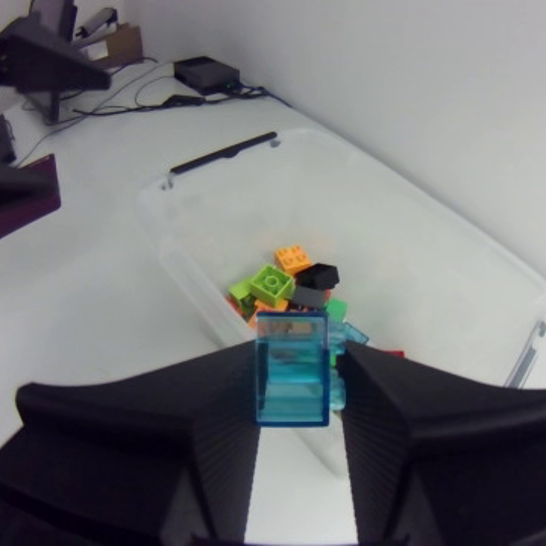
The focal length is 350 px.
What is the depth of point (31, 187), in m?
0.11
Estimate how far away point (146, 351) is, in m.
0.33
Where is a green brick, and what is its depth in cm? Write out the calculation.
Location: (270, 285)
Endpoints: (258, 299), (283, 273)
Span in the image = sqrt((283 - 258)^2 + (299 - 273)^2) = 36 px
Real span: about 3.8 cm
Distance = focal length * real span / span in the image = 350 * 3.8 / 36 = 36.9 cm
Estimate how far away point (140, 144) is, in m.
0.63
